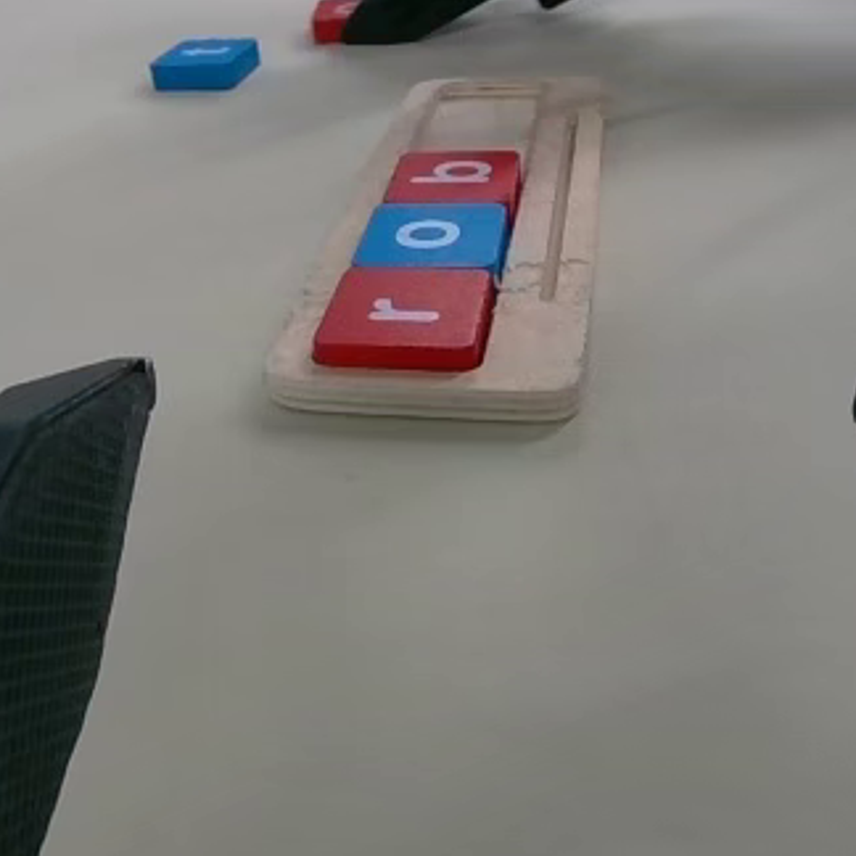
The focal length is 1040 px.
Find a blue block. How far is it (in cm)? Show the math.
Position in the image: (439, 236)
Endpoints: (365, 230), (504, 241)
Apparent size = √((504 - 365)² + (241 - 230)²) = 139 px
Physical size ≈ 3.3 cm
Distance from the camera = focal length · physical size / apparent size = 1040 · 3.3 / 139 = 24.7 cm
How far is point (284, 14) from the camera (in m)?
0.422
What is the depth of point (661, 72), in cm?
32.8
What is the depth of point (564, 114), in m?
0.296
